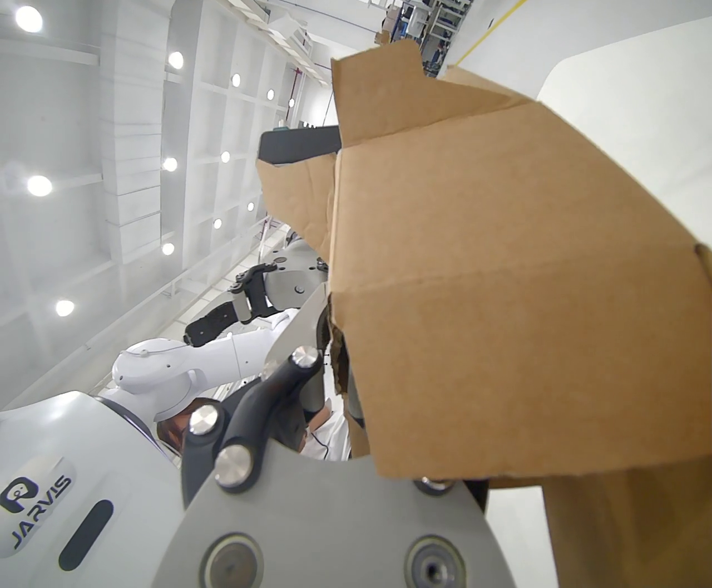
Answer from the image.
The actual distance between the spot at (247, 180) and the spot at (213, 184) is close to three feet.
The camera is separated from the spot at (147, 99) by twelve feet.
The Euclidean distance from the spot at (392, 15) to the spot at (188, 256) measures nineteen feet.
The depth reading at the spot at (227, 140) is seventeen feet.
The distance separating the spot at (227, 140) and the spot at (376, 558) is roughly twenty feet.
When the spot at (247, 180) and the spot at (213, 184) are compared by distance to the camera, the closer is the spot at (213, 184).
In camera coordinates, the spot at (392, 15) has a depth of thirteen feet.
